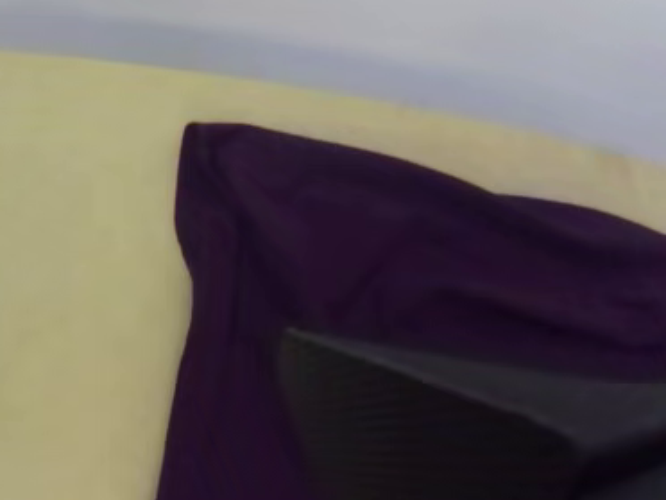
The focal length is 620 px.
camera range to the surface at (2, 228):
335 mm
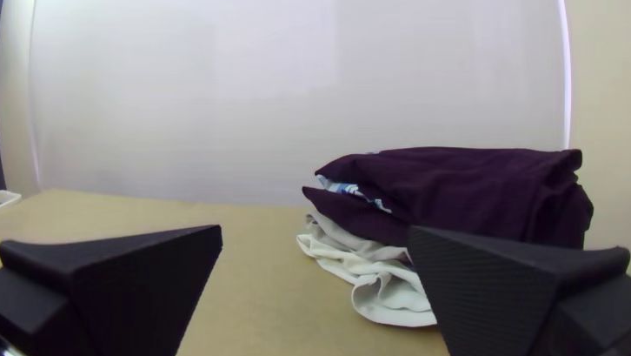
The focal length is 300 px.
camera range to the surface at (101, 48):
683 mm
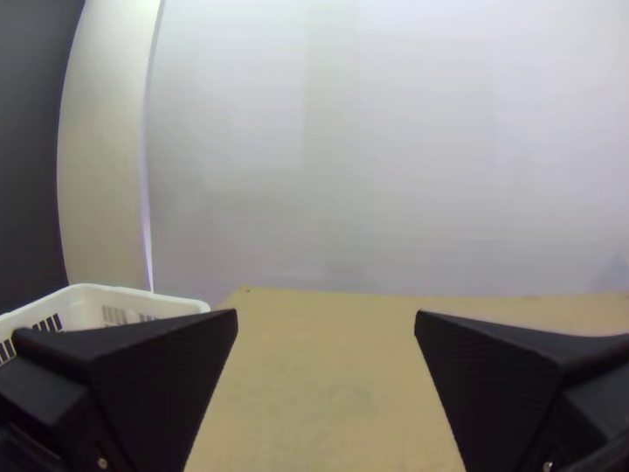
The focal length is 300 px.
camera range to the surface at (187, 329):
72 mm
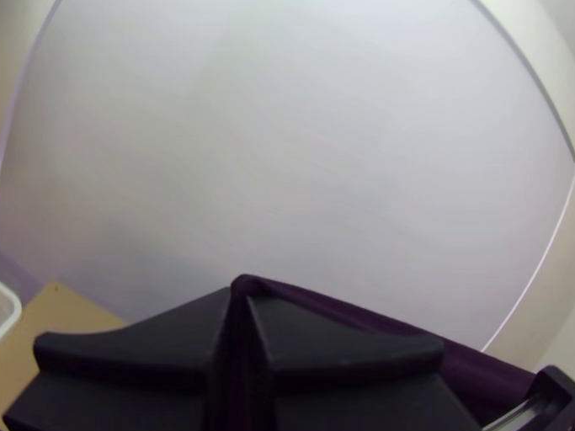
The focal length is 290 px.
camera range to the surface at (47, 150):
536 mm
